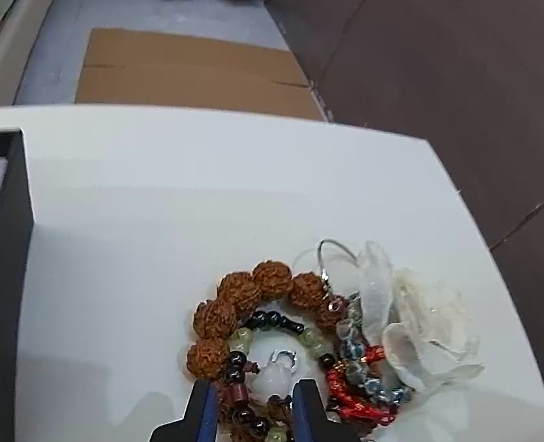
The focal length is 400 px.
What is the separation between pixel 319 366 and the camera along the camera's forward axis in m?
0.170

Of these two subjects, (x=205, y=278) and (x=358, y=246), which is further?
(x=358, y=246)

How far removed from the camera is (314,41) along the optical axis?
1172mm

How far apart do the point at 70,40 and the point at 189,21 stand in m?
0.420

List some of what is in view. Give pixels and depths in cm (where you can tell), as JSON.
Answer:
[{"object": "black box", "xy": [0, 304], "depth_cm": 11.0}, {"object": "beaded strand", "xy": [271, 322]}, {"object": "white bench", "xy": [132, 239], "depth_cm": 17.8}]

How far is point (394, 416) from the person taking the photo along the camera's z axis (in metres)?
0.148

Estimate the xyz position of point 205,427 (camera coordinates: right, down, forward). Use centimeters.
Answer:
(-1.6, 4.9, 8.6)

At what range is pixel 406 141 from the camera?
317 mm

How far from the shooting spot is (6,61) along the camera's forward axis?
540 mm

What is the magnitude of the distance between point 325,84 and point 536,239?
0.761m

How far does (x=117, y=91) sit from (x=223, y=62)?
35.6 centimetres

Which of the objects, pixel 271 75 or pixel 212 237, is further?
pixel 271 75

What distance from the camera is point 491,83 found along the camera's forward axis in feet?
2.016

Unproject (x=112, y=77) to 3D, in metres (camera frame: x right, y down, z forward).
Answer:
(-0.397, -0.380, 0.930)

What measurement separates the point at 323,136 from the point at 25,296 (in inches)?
8.43

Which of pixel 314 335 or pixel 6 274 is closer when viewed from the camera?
pixel 6 274

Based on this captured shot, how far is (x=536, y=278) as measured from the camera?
20.80 inches

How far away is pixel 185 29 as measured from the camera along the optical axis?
1.200m
